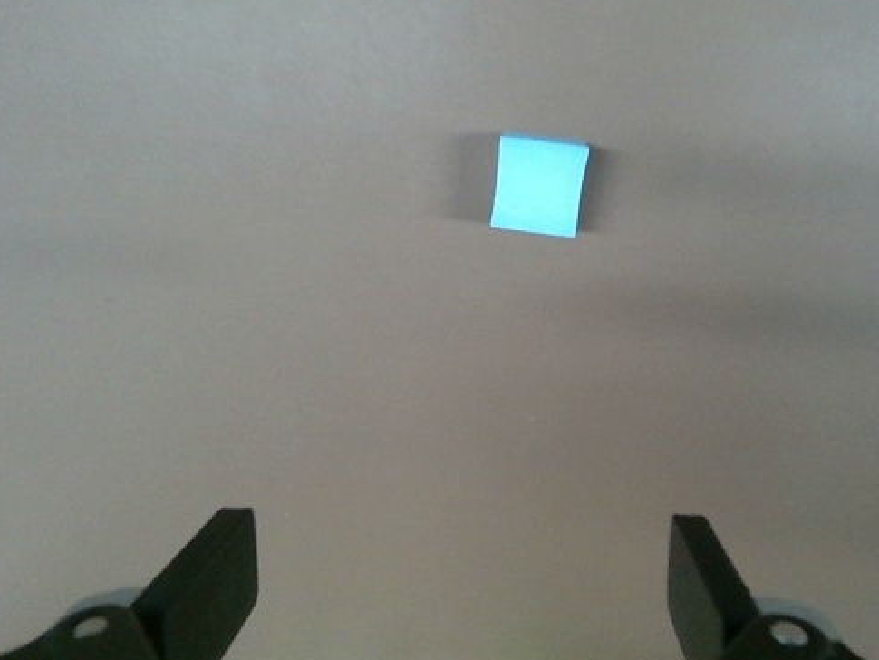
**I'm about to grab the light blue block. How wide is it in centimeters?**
about 5.7 cm

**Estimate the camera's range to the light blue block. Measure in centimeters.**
about 46.7 cm

